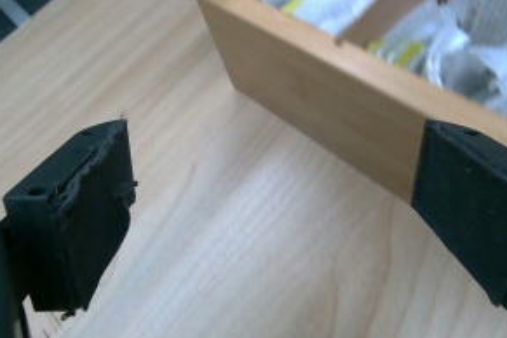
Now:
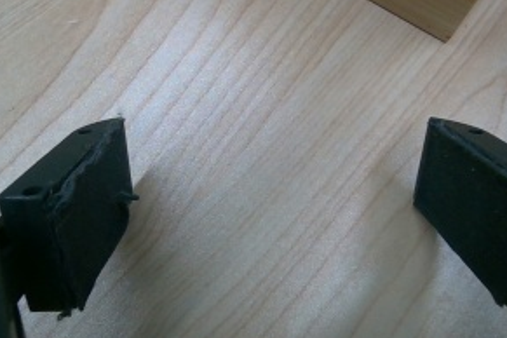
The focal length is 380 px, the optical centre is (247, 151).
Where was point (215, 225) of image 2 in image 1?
out of view
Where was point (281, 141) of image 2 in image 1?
out of view
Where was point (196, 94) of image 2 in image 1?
out of view
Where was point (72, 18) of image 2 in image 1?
[313, 319]
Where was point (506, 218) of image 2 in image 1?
on the gripper
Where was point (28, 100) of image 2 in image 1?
out of view
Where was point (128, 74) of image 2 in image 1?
out of view
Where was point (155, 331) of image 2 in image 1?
out of view
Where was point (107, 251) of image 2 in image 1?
on the gripper
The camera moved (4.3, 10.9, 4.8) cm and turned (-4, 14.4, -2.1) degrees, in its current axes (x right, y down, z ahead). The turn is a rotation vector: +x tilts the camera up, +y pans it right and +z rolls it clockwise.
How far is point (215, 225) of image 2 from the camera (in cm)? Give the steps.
Same point in image 1: out of view, so can't triangulate
Depth by eye ≈ 9.8 cm
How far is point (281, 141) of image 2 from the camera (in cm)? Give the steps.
Same point in image 1: out of view, so can't triangulate
Depth by eye ≈ 10.8 cm
